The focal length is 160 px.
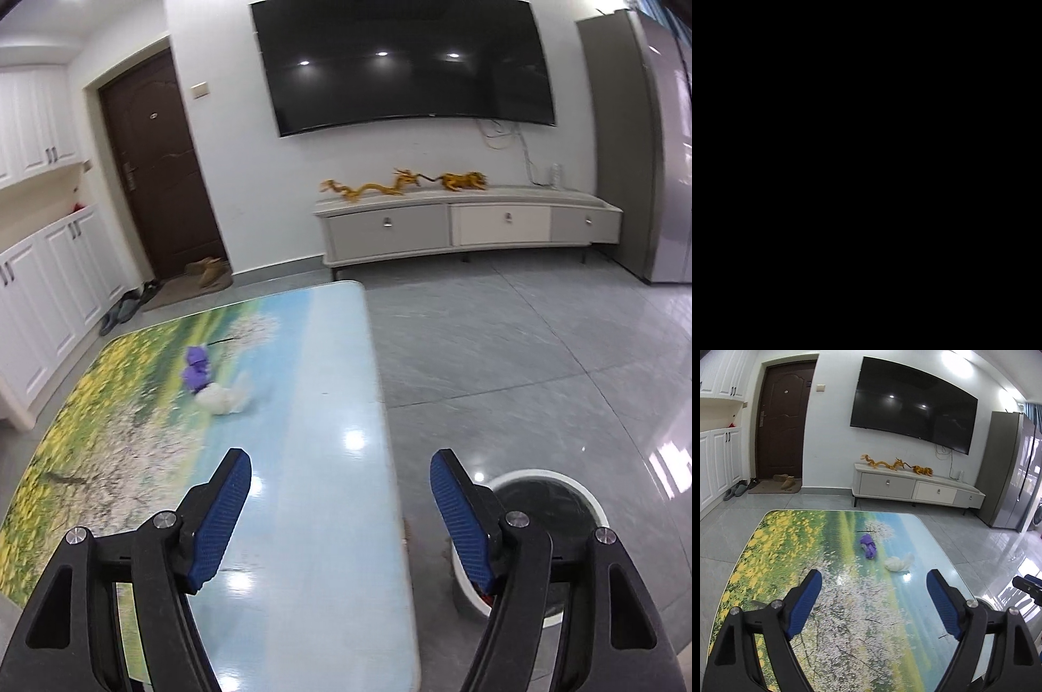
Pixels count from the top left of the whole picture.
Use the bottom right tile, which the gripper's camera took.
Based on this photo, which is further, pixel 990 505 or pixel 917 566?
pixel 990 505

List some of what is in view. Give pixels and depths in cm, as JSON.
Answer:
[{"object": "white wad", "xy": [898, 562], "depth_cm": 36.2}, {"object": "bench", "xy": [887, 485], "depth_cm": 163.6}]

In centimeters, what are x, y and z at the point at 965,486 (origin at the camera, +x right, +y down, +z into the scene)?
(131.3, -49.7, 193.5)

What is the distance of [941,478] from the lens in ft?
6.206

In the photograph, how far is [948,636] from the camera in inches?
8.80

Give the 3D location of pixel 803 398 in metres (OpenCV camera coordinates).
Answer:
(-0.961, -1.758, 1.666)

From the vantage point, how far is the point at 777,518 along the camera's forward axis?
489 mm

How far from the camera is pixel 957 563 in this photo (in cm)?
112.8

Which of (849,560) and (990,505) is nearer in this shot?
(849,560)

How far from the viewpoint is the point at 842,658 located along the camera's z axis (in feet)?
0.591

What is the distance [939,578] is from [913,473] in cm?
179.5

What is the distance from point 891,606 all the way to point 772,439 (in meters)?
2.618

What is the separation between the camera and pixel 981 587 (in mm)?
917

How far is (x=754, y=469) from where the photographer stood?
1.970 meters

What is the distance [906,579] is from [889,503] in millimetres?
1605

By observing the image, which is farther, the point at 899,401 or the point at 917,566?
the point at 899,401

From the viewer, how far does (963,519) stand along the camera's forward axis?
1940 mm

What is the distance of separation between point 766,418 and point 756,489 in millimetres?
1111
